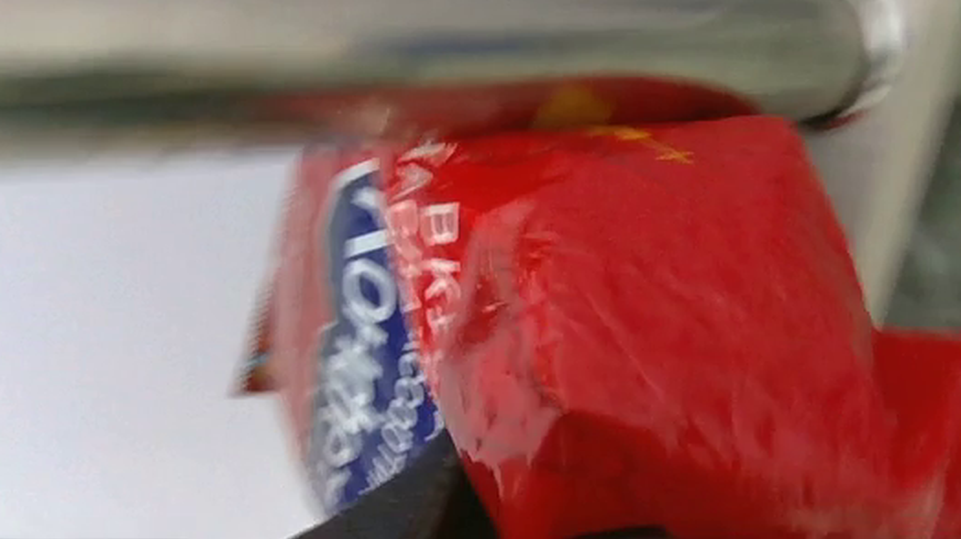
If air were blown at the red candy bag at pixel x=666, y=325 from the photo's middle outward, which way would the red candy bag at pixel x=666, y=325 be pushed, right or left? right
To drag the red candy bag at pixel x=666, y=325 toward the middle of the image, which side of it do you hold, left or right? left
